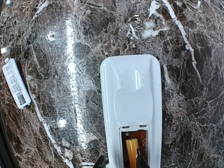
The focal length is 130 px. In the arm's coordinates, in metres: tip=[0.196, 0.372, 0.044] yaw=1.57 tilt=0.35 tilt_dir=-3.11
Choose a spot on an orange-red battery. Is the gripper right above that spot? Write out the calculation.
Orange-red battery: pixel (132, 155)
Spot straight below the gripper: (121, 153)
Gap right in the picture ~ 0.009 m
Gap up in the picture ~ 0.002 m
Picture right, in the arm's axes = (cos(yaw), sin(yaw)) = (cos(1.57), sin(1.57)) = (0.001, 1.000)
Picture up, in the arm's axes = (-sin(yaw), cos(yaw)) = (-1.000, 0.001)
Move = gap right * picture right + gap up * picture up = 0.009 * (0.001, 1.000) + 0.002 * (-1.000, 0.001) = (-0.002, 0.009) m
Target = tip + move = (0.196, 0.372) + (-0.002, 0.009) = (0.194, 0.381) m
Length of the move = sqrt((-0.002)**2 + 0.009**2) = 0.009 m
Lined up (within 0.02 m)? 0.009 < 0.02, so yes
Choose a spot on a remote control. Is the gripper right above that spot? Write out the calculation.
Remote control: pixel (132, 101)
Spot straight below the gripper: (121, 153)
Gap right in the picture ~ 0.009 m
Gap up in the picture ~ 0.045 m
Picture right, in the arm's axes = (cos(yaw), sin(yaw)) = (cos(1.57), sin(1.57)) = (0.001, 1.000)
Picture up, in the arm's axes = (-sin(yaw), cos(yaw)) = (-1.000, 0.001)
Move = gap right * picture right + gap up * picture up = 0.009 * (0.001, 1.000) + 0.045 * (-1.000, 0.001) = (-0.045, 0.009) m
Target = tip + move = (0.196, 0.372) + (-0.045, 0.009) = (0.151, 0.381) m
Length of the move = sqrt((-0.045)**2 + 0.009**2) = 0.046 m
Lined up (within 0.02 m)? 0.046 >= 0.02, so no
